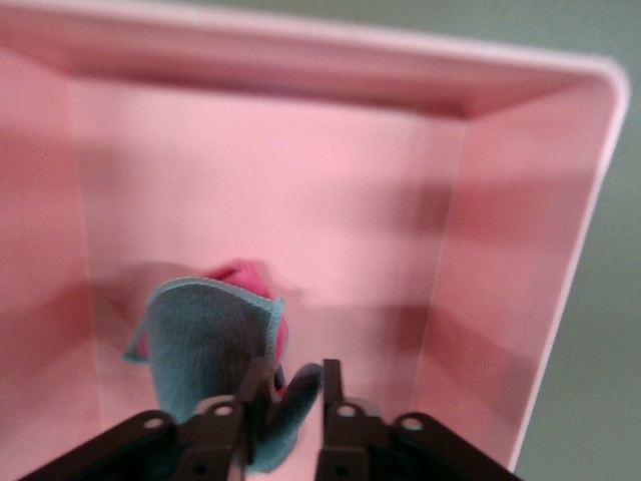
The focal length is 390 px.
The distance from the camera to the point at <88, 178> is 0.217m.
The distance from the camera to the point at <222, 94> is 0.210m.
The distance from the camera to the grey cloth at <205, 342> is 0.178m.
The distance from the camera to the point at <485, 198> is 0.212m.
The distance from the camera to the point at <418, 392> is 0.280m.
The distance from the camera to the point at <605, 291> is 0.277m.
